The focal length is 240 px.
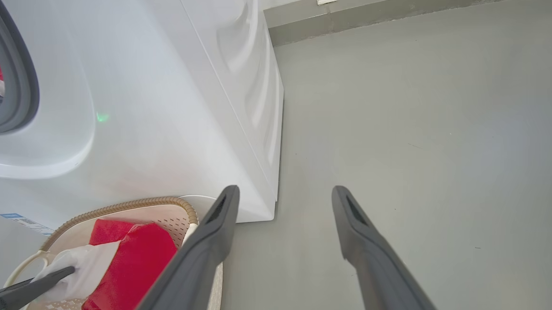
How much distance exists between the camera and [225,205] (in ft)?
0.291

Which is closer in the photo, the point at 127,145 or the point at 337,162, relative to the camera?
the point at 127,145

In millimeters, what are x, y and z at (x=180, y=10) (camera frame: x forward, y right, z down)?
(193, -80, -122)

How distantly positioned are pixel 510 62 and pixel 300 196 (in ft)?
1.960

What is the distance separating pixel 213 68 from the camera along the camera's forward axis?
0.799 feet

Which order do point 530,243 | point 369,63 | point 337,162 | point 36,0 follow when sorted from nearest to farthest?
point 36,0 → point 530,243 → point 337,162 → point 369,63

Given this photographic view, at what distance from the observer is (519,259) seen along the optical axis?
0.301m

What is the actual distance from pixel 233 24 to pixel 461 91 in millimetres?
516

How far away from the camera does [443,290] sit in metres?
0.306

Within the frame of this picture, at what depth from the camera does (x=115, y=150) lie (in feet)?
0.921

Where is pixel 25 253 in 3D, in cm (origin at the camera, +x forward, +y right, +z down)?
(55.4, -62.5, 24.6)

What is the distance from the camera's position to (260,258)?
40.1cm

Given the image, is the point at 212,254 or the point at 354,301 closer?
the point at 212,254

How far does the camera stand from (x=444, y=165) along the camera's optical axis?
1.365 feet

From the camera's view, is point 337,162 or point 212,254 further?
point 337,162

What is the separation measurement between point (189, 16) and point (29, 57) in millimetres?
160

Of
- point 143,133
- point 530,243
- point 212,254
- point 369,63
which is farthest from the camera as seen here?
point 369,63

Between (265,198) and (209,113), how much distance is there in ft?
0.636

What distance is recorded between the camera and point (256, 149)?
14.25 inches

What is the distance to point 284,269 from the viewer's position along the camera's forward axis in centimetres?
37.9

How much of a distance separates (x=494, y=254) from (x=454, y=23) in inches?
27.05

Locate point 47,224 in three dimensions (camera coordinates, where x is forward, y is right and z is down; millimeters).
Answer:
(492, -497, 152)

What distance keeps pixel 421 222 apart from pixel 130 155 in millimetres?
430
